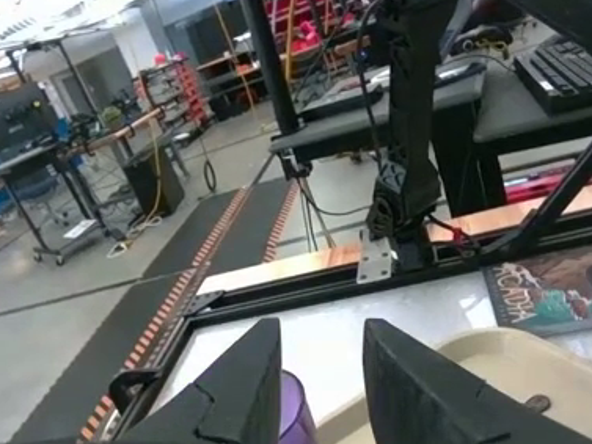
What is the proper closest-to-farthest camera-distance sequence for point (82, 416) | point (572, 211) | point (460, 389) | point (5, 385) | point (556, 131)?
point (460, 389)
point (572, 211)
point (556, 131)
point (82, 416)
point (5, 385)

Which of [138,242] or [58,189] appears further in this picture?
[58,189]

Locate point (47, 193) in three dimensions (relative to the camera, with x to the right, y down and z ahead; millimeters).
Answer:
(-2422, -275, 4876)

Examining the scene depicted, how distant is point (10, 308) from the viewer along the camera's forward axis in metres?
3.669

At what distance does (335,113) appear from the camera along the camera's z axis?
1226 mm

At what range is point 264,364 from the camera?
0.080 m

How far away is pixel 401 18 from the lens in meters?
0.512

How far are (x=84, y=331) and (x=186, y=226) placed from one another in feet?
4.282

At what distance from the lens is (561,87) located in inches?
38.24

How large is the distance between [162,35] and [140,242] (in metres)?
2.432

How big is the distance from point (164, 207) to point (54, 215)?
1.311 metres

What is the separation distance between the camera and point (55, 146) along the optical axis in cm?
424.2

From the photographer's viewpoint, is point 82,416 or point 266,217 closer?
point 82,416

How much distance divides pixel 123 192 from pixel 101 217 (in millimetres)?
445

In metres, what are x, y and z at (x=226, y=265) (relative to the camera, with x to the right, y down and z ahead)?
(-0.425, 0.270, 3.089)

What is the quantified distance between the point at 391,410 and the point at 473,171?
1.040 m

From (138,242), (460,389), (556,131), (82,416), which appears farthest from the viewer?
(138,242)

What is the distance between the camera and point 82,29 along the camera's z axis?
5.085 m

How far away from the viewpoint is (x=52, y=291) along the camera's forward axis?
12.199ft

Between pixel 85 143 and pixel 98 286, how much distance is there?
1632 mm

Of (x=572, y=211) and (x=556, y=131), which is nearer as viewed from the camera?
(x=572, y=211)

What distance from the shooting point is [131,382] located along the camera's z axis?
27.21 inches

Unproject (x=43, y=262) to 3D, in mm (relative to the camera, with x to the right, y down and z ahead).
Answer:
(-2244, 362, 4397)
